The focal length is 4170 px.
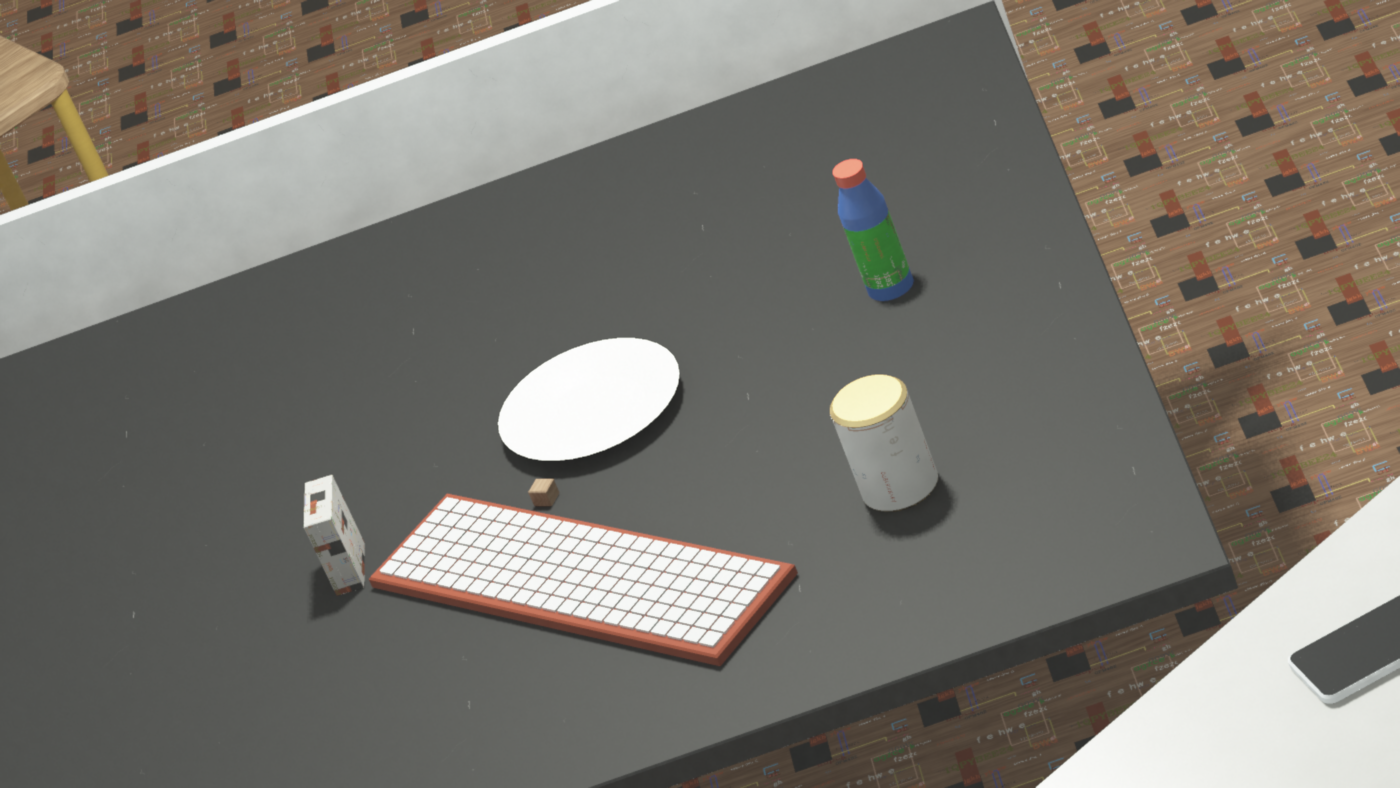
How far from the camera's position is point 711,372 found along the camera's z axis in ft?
13.571

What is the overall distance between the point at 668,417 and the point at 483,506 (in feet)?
0.673

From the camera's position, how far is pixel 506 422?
415.0 centimetres

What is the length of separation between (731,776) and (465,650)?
1023mm

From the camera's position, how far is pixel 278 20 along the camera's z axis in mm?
6725

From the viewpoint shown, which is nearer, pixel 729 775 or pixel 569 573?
pixel 569 573

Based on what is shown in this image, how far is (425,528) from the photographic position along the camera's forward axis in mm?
4052

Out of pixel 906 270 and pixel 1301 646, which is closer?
pixel 1301 646

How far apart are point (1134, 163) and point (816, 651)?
2.011 metres

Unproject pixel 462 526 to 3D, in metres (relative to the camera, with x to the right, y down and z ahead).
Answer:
(-0.230, 0.128, 4.035)

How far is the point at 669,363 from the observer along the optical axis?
4.139 meters

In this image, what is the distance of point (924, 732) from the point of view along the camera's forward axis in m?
4.825

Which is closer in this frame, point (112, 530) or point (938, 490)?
point (938, 490)

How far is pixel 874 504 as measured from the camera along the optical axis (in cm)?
386.2

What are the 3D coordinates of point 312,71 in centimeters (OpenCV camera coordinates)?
(-60.9, -50.7, 655.4)

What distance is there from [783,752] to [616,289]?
31.32 inches

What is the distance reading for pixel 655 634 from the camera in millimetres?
3807

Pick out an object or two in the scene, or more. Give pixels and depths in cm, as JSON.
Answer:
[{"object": "can", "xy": [884, 443], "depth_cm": 381.0}, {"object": "box", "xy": [334, 535], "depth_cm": 399.8}]
